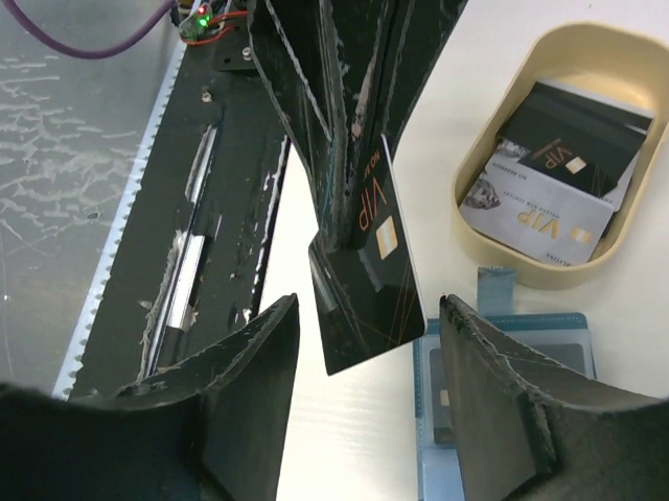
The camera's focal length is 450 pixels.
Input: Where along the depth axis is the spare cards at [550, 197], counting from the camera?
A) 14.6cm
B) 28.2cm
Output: B)
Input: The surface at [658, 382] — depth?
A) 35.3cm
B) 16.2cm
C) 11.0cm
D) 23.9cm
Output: D)
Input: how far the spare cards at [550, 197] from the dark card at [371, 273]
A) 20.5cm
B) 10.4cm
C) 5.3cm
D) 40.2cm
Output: A)
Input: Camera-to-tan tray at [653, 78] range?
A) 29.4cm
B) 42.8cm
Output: A)
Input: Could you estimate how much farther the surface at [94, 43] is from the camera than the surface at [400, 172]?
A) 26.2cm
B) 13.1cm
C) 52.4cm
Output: B)
